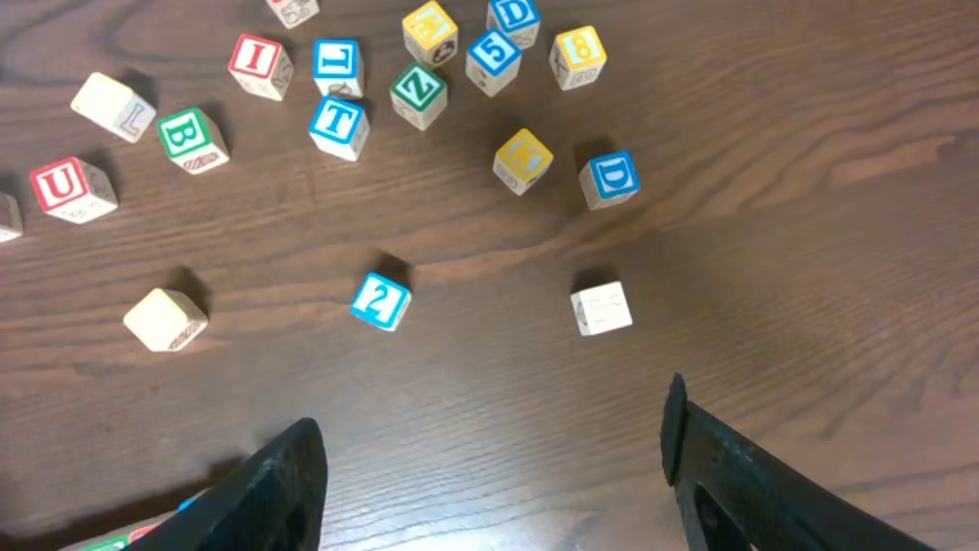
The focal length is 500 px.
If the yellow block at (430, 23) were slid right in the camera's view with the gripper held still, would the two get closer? Yes.
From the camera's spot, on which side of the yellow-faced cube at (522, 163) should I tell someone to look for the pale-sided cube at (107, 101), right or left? Left.
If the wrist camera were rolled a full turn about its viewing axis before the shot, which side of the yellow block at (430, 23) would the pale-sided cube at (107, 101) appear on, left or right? Left.
